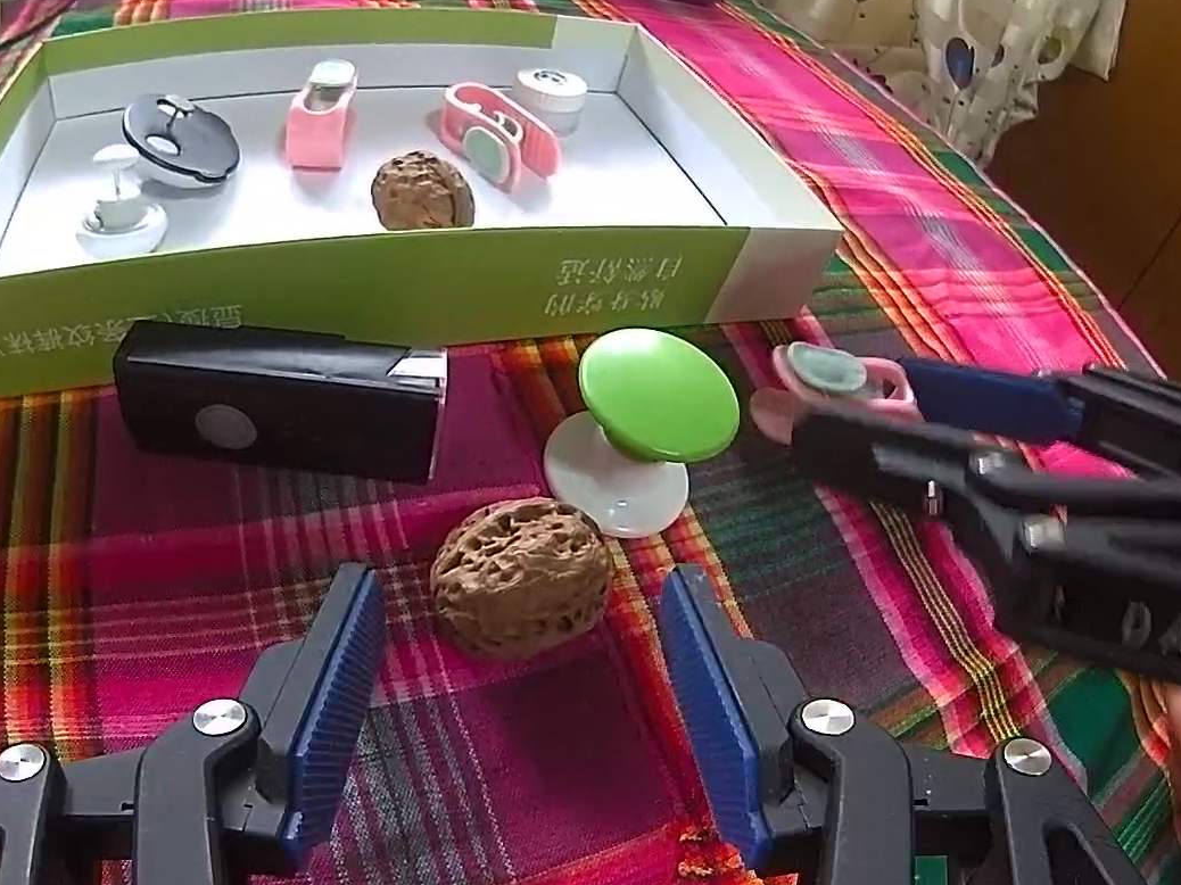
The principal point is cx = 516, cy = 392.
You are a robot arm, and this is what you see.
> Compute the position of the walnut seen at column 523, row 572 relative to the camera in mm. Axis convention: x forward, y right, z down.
(108, 1, 26)
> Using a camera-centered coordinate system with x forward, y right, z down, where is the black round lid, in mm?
(182, -106, -83)
